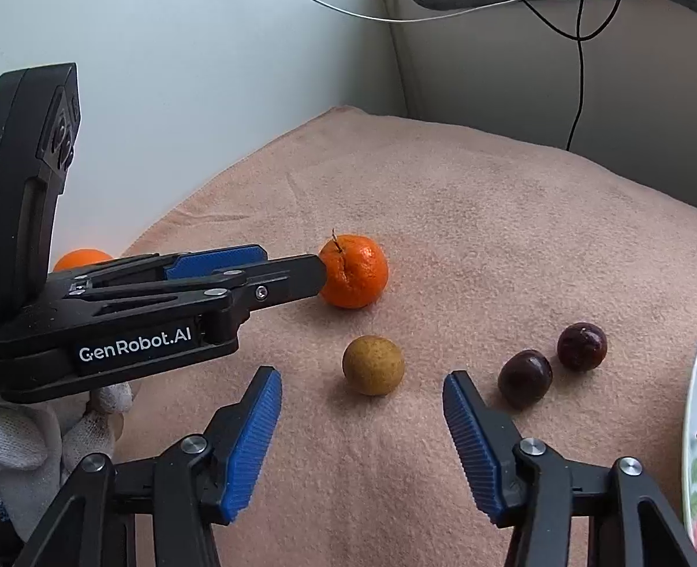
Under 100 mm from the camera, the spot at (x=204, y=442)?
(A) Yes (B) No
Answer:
(A)
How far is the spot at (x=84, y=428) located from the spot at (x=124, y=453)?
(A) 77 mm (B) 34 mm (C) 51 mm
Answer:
(A)
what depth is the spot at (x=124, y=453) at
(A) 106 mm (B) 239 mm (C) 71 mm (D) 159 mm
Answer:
(D)
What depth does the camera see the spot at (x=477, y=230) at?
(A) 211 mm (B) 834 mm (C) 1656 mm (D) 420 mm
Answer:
(A)
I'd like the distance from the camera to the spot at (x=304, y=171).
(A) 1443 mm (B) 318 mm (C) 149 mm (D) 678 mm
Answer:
(B)
